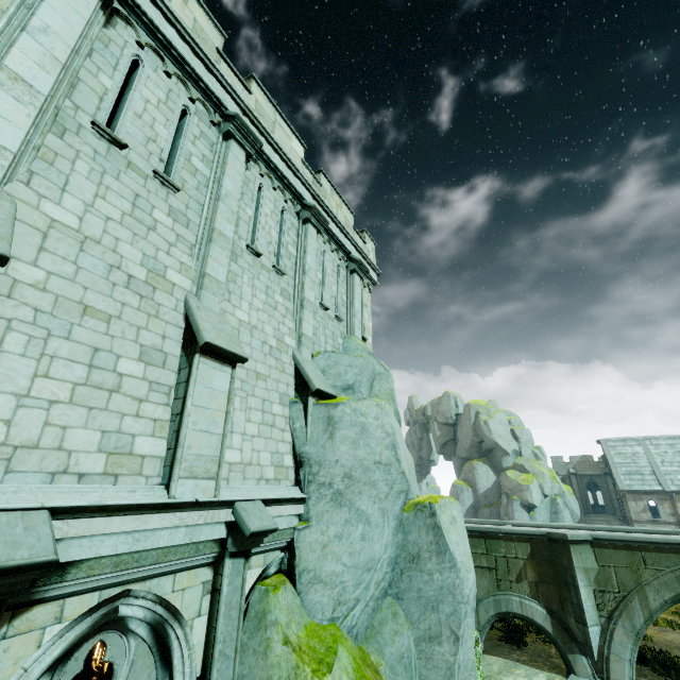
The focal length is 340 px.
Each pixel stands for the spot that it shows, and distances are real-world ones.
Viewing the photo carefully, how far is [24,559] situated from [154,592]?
222 cm

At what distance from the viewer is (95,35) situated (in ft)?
18.5

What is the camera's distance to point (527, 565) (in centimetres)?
1452

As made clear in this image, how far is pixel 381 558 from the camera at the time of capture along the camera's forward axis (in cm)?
728

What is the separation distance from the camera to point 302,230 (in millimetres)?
10453

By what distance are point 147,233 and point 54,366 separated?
2.74m

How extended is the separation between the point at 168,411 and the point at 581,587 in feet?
54.8

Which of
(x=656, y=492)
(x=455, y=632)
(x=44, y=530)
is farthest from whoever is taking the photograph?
(x=656, y=492)

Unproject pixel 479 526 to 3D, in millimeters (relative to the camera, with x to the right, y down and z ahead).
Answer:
(6479, 8646, 15766)

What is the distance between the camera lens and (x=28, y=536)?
3.15 m

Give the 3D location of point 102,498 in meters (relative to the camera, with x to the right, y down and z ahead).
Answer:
(-2.78, 1.86, 3.98)

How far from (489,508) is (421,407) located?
2204 cm

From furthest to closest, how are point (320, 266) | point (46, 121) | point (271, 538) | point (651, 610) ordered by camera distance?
point (651, 610)
point (320, 266)
point (271, 538)
point (46, 121)

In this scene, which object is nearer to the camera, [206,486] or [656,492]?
[206,486]

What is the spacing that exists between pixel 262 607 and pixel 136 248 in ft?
21.1

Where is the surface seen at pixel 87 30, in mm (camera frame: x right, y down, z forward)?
(-4094, -5024, 5516)

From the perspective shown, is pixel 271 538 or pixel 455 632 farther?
pixel 455 632

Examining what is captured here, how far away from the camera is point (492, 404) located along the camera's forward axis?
163ft

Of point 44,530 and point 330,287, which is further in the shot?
point 330,287

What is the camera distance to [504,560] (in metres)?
15.0

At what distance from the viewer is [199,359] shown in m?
5.47

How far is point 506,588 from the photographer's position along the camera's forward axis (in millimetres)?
14609

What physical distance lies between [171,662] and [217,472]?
2.48 m
